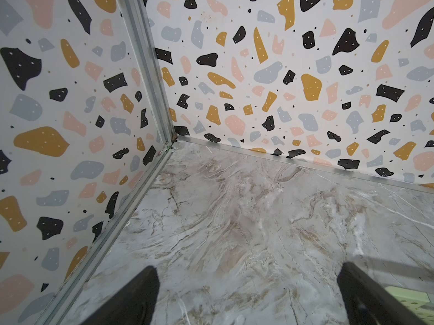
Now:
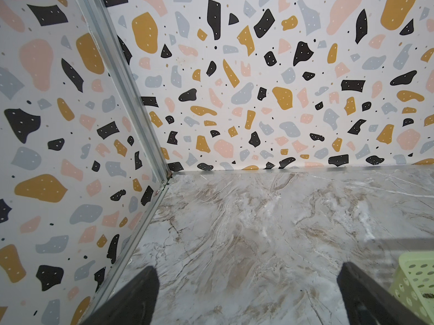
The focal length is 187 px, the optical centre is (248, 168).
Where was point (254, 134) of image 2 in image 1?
[270, 117]
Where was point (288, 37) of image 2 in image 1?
[336, 20]
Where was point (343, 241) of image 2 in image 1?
[332, 250]
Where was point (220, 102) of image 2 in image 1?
[241, 75]
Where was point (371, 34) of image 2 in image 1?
[431, 40]
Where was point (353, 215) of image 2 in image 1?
[349, 226]
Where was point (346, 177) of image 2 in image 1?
[351, 184]
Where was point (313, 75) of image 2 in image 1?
[350, 70]
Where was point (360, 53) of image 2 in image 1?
[410, 59]
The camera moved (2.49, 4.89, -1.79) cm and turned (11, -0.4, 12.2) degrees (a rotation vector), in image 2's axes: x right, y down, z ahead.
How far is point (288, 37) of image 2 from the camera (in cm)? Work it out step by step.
In image 1: (336, 20)
Lens distortion: small, but non-square pixels can throw off triangulation
Depth by eye ≈ 38.0 cm
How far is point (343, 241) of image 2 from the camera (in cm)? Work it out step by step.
In image 1: (332, 250)
Lens distortion: small, but non-square pixels can throw off triangulation
Depth by eye ≈ 34.7 cm
